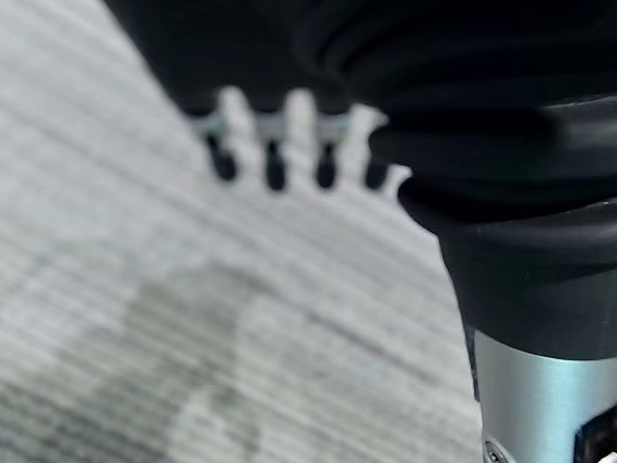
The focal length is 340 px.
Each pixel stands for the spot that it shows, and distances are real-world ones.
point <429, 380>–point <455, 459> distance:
5.5 cm
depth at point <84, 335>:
21.4 cm
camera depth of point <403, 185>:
8.5 cm
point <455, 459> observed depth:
24.1 cm
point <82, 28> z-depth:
32.6 cm
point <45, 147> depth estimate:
26.3 cm
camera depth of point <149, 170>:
27.9 cm
